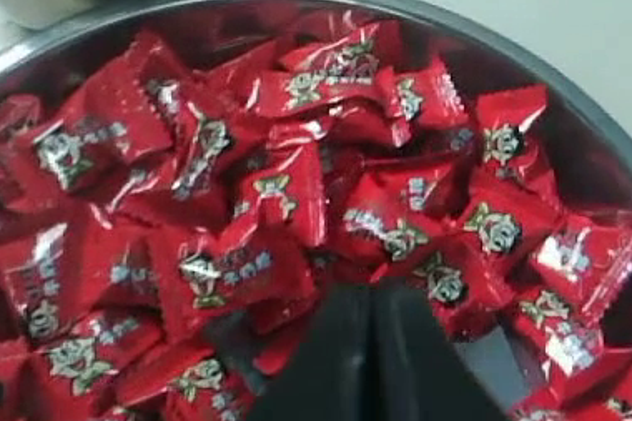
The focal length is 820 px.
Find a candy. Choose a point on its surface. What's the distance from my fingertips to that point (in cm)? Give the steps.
Where the fingertips would meet: at (372, 338), depth ≈ 12.0 cm
Candy: at (584, 260), depth ≈ 23.1 cm
Forward = object depth − fingertip depth = 23.1 − 12.0 = 11.1 cm
Right of the fingertips ≈ 5.9 cm
Down from the fingertips ≈ 0.7 cm
Straight-line distance = √(forward² + right² + down²) = √(11.1² + 5.9² + 0.7²) = 12.6 cm
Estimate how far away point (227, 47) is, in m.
0.271
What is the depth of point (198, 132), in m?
0.232
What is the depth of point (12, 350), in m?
0.208
